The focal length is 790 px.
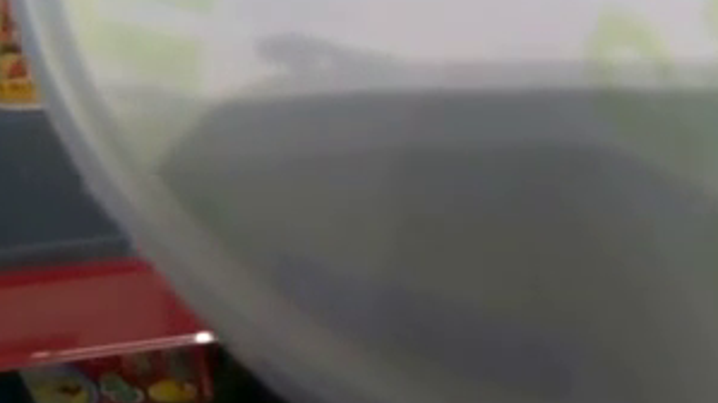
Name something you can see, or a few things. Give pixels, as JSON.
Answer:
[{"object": "clear-lidded can", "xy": [637, 149]}]

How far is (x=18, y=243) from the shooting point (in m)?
0.318

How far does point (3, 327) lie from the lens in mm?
317

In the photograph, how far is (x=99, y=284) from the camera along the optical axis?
31.6 cm

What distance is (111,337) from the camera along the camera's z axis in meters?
0.324

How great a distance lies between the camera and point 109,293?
12.52 inches

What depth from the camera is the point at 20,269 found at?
0.317m

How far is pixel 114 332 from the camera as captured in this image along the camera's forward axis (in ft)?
1.062
